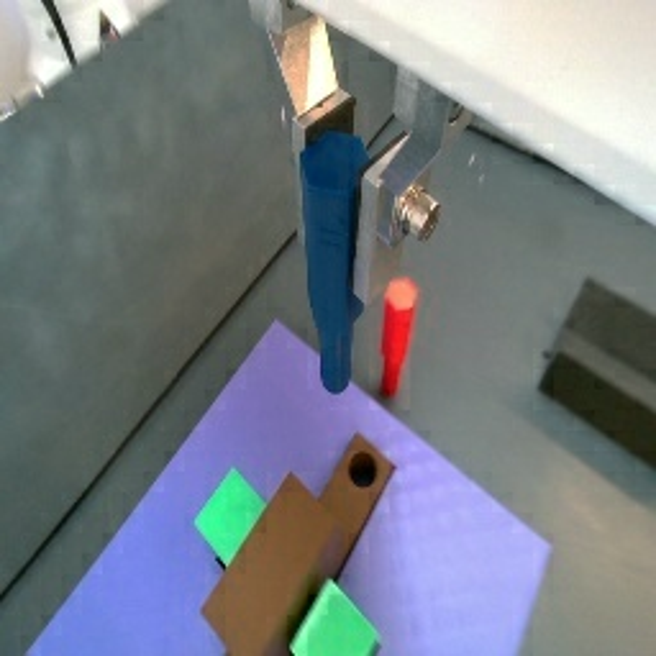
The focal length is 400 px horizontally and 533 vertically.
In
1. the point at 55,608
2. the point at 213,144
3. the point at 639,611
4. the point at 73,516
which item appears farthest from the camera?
the point at 213,144

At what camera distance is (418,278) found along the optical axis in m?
0.420

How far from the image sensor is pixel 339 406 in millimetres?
300

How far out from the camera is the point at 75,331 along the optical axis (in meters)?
0.329

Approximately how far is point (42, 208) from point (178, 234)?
107 millimetres

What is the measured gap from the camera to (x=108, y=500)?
1.093 feet

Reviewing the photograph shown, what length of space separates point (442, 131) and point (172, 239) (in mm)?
318

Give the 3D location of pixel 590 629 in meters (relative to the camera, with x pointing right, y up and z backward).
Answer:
(0.186, -0.154, -0.273)

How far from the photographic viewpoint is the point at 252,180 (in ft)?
1.382

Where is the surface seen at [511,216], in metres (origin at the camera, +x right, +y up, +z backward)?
(0.216, 0.097, -0.452)

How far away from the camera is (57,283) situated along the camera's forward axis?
0.323m

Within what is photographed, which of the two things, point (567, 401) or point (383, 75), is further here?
point (383, 75)

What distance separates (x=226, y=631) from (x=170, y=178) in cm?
30.7

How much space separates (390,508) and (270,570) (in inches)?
4.37

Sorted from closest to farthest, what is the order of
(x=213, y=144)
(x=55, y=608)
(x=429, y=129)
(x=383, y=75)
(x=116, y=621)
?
1. (x=429, y=129)
2. (x=116, y=621)
3. (x=55, y=608)
4. (x=213, y=144)
5. (x=383, y=75)

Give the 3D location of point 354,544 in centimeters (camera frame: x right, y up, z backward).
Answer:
(2.2, -10.2, -25.6)

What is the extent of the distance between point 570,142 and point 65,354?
362 mm

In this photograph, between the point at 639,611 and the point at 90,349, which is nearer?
the point at 639,611

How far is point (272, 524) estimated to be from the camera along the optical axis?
0.186 metres

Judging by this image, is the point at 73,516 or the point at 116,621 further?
the point at 73,516

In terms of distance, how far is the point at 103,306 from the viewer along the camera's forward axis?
342 mm

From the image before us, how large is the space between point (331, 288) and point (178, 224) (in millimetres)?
274

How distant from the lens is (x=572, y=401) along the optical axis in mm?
335
